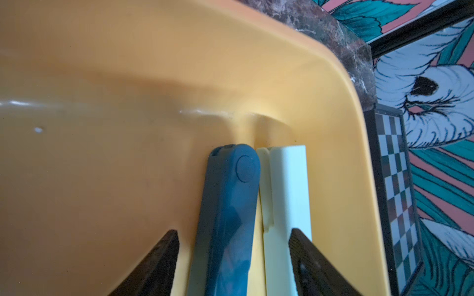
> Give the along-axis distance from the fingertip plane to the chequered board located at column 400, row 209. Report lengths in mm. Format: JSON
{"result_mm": 115}
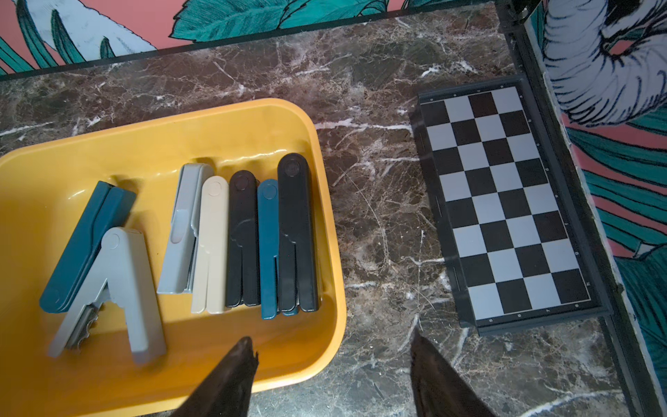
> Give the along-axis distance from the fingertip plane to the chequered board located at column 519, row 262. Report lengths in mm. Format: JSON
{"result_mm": 127}
